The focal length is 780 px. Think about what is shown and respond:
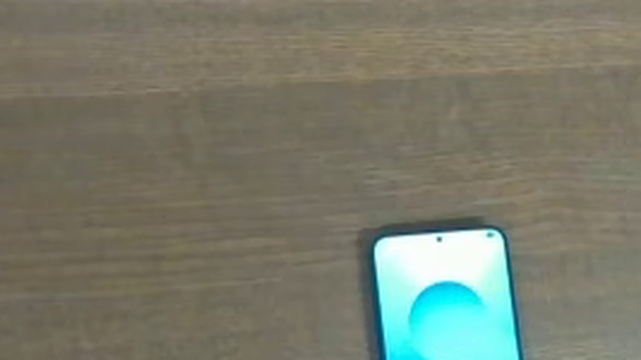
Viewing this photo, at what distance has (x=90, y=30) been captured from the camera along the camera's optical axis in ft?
1.41

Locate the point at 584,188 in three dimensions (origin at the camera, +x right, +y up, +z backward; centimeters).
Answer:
(15.2, -0.5, -44.0)

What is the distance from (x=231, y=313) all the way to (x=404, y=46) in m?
0.18

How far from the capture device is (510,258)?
1.389 feet

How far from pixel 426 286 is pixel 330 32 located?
15.1 cm

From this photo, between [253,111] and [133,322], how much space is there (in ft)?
0.41

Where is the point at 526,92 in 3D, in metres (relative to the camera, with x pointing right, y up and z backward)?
(0.120, 0.050, -0.450)

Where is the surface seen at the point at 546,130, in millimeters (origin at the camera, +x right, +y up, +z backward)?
(130, 28, -446)

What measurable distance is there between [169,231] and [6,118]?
0.10 metres

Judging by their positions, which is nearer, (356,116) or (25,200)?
(25,200)

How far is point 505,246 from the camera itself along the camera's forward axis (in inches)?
16.38

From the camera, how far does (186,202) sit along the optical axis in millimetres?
411

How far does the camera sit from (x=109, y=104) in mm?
420

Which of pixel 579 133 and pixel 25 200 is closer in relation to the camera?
pixel 25 200

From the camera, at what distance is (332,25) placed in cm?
44.6

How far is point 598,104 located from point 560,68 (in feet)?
0.10

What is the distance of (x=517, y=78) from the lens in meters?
0.45

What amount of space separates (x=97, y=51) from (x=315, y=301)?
0.563 ft

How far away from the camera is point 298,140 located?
1.401 feet

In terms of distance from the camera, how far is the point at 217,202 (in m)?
0.41
